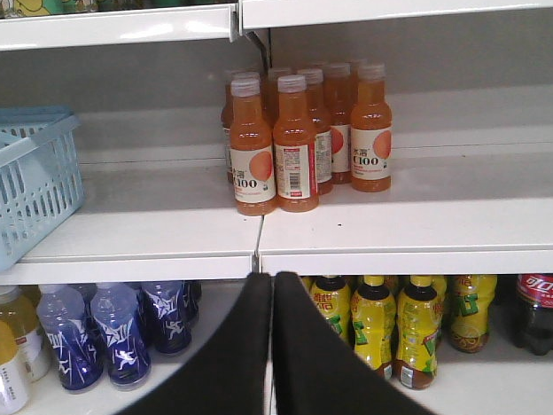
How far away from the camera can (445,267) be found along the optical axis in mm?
546

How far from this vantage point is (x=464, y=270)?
54.1cm

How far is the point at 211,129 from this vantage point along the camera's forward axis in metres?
0.85

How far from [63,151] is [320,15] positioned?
1.461 feet

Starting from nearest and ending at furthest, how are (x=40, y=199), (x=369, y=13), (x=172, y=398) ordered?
1. (x=172, y=398)
2. (x=369, y=13)
3. (x=40, y=199)

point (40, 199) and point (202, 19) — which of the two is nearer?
point (202, 19)

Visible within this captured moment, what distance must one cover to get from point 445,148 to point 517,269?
1.142 feet

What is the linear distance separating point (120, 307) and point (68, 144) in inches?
10.54

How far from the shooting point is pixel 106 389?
75.9 centimetres

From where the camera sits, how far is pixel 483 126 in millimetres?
812

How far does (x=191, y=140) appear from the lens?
861mm

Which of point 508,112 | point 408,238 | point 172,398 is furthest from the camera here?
point 508,112

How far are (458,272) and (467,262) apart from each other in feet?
0.06

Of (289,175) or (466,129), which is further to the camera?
(466,129)

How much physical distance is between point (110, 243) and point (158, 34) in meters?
0.30

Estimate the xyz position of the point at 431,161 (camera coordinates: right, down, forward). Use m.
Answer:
(0.285, -0.085, 0.814)

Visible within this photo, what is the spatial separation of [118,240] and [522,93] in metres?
0.72

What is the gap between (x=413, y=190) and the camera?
0.71 m

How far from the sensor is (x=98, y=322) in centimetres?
70.7

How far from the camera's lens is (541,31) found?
0.74m

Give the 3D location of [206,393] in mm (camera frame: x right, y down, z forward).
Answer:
(-10, 27, 65)

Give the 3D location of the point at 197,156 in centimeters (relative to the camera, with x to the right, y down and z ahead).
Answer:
(-15.9, -10.2, 87.2)

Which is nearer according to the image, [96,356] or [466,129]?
[96,356]
